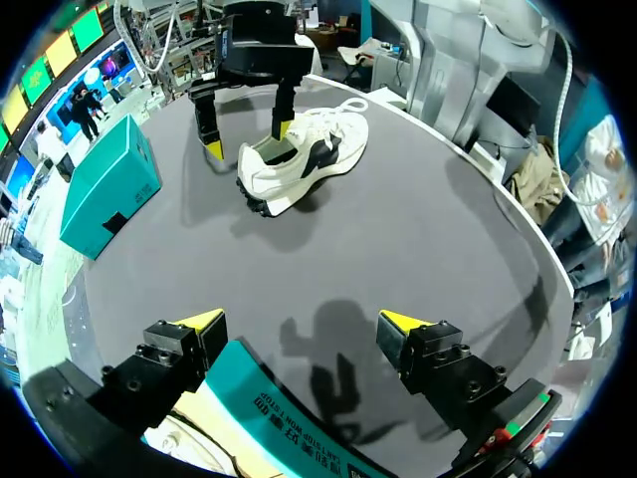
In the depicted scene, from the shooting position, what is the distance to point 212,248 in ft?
1.086

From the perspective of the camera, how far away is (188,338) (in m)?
0.065

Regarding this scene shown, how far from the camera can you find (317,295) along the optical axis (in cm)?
29.2

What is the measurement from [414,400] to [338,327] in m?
0.171

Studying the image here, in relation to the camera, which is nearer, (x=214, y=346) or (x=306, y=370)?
(x=214, y=346)

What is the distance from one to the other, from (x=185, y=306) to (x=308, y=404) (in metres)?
0.243

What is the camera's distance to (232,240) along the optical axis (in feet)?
1.101

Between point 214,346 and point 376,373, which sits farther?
point 376,373

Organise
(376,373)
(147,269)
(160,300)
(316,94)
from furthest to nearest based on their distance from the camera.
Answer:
(316,94) → (147,269) → (160,300) → (376,373)

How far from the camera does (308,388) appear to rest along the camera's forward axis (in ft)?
0.767

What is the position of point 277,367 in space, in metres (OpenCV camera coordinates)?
(-0.048, 0.178, 0.249)

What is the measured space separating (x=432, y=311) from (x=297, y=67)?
344 mm

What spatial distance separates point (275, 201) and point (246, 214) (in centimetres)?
6.2

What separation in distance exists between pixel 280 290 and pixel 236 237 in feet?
0.388

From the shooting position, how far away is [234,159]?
0.421 metres

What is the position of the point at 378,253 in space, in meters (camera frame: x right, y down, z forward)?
(0.103, 0.023, 0.313)

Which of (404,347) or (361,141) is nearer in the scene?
(404,347)

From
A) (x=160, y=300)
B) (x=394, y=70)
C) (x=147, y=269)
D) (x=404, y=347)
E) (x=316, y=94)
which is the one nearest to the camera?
(x=404, y=347)

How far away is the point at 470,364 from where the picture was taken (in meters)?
0.049

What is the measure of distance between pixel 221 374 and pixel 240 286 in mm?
158

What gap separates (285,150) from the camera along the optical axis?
1.115 feet

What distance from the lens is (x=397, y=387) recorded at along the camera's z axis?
0.736ft

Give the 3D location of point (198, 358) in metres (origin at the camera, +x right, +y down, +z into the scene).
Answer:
(-0.047, 0.050, 0.068)
